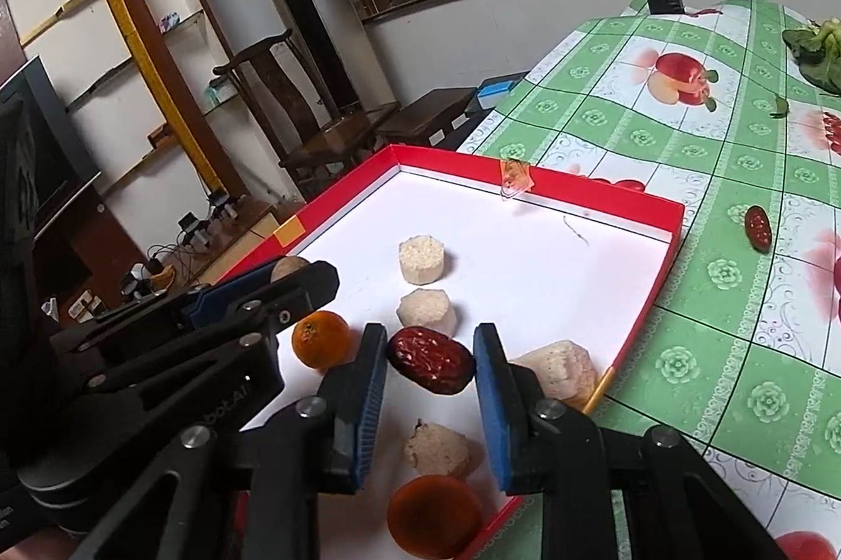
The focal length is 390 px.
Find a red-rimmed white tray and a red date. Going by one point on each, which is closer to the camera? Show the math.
Red-rimmed white tray: at (573, 259), depth ≈ 21.1 cm
Red date: at (429, 359), depth ≈ 10.6 cm
Depths: 10.6 < 21.1
Closer: red date
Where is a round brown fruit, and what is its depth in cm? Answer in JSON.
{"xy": [433, 515], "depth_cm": 10.3}
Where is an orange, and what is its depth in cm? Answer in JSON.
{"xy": [321, 339], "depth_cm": 19.1}
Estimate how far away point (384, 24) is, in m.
1.791
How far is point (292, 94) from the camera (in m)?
1.521
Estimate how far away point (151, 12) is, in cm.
127.3
